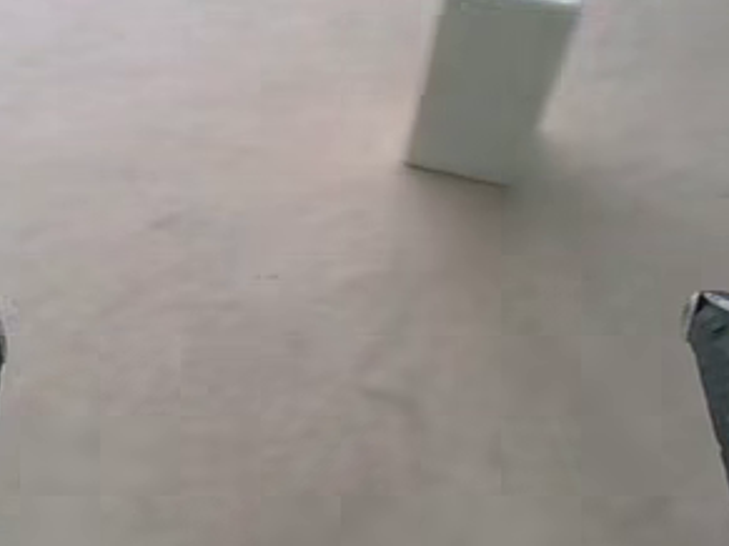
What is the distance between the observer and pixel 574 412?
0.494ft

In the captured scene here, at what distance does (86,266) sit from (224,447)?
42 mm

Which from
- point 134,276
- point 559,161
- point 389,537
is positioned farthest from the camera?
point 559,161

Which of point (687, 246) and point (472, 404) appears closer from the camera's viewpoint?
point (472, 404)

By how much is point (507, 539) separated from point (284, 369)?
4.1 cm

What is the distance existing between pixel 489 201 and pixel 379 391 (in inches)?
1.88

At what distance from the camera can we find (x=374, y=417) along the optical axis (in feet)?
0.481

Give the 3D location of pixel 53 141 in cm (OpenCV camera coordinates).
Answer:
(-5.7, -2.4, 17.9)

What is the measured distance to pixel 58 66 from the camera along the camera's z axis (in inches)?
7.62

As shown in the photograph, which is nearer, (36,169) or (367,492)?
(367,492)

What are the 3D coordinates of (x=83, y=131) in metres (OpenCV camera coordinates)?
(-0.052, -0.027, 0.181)

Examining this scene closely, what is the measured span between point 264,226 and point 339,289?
0.060ft

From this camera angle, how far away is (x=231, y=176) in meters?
0.178

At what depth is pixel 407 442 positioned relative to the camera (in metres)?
0.144

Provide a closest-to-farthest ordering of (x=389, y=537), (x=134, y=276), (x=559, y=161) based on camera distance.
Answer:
1. (x=389, y=537)
2. (x=134, y=276)
3. (x=559, y=161)

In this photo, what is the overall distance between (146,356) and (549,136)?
0.090 metres

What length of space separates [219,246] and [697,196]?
3.44 inches

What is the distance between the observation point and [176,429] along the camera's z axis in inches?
5.53

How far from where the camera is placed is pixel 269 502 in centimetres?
13.4

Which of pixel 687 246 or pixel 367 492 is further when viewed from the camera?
pixel 687 246

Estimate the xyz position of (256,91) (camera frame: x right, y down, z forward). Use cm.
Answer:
(-2.1, -3.6, 19.4)

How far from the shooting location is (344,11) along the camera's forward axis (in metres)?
0.215

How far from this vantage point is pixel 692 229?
0.181 meters
